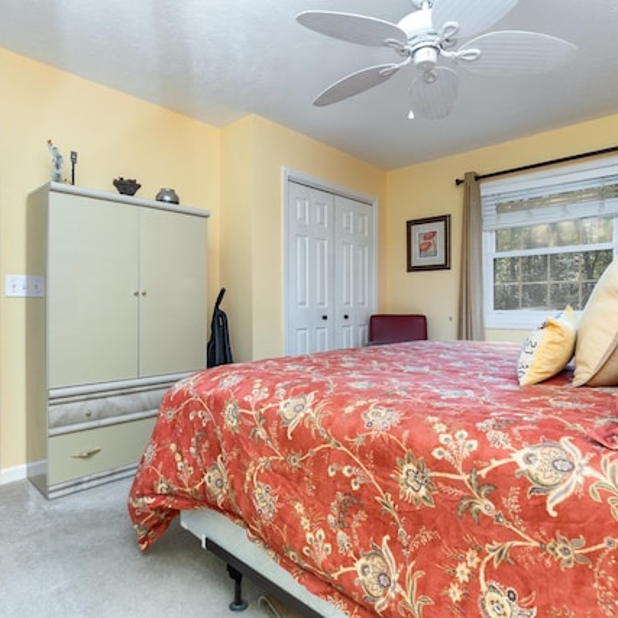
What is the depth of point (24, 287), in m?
2.56
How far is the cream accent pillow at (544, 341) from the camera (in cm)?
129.8
